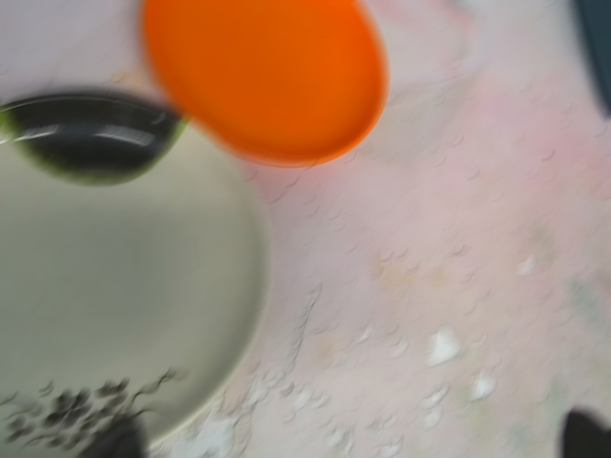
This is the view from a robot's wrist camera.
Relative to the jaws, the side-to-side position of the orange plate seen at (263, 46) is 5.3 cm left.
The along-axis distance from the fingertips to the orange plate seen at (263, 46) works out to 21.9 cm.
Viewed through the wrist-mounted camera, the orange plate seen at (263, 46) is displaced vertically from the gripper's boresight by 4.0 cm up.
